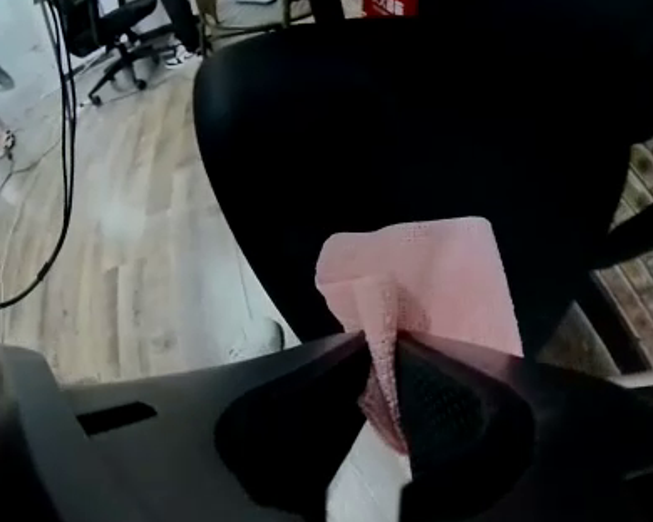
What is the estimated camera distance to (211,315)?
2.140 feet

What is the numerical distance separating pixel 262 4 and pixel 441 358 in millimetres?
1146

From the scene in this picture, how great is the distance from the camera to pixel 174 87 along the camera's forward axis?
1150 millimetres

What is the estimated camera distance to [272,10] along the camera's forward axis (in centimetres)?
60.8

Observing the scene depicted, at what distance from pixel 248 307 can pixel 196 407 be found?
61.8 cm

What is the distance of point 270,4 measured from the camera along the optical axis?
637 mm

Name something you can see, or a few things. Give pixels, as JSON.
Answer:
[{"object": "pink cloth", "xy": [434, 275]}]

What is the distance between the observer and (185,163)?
2.878 feet

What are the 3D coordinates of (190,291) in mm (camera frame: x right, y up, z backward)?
(-369, -93, -682)

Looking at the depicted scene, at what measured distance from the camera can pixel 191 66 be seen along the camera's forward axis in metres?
1.239

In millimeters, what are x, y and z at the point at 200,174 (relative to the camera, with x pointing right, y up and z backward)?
(-458, 283, -841)

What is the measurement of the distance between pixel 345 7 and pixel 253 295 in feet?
5.721

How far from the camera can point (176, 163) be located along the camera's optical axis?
0.885 metres

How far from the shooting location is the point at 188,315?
66.0 cm
